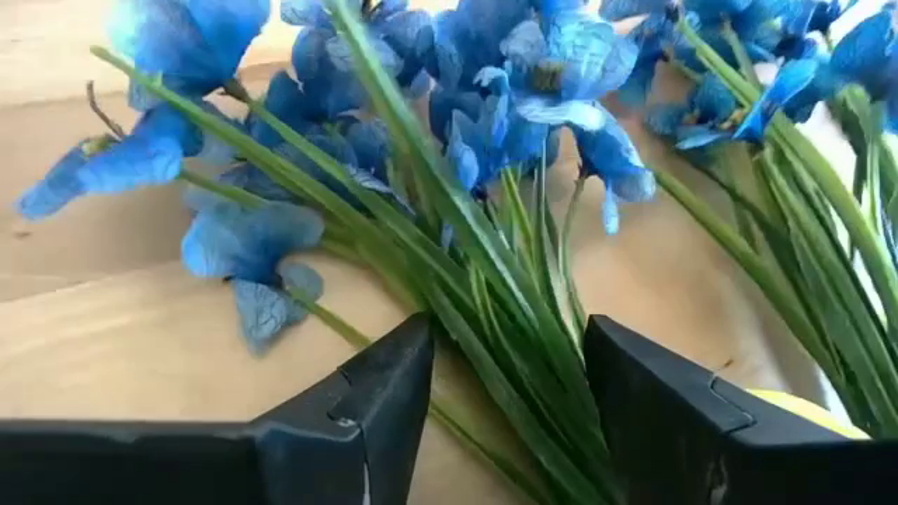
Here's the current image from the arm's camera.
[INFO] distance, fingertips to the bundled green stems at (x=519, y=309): 1.4 centimeters
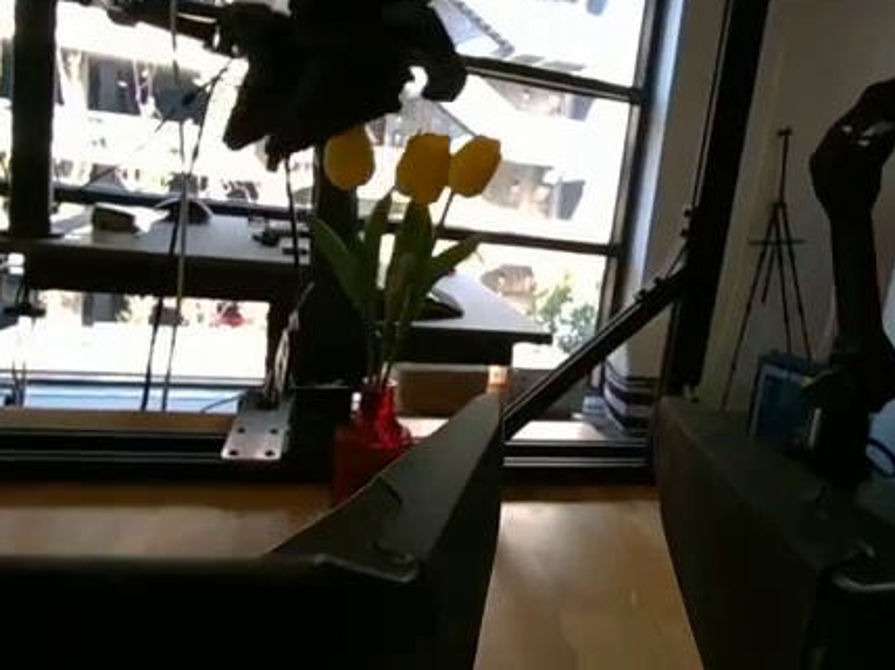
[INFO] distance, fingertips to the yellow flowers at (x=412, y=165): 38.7 centimeters
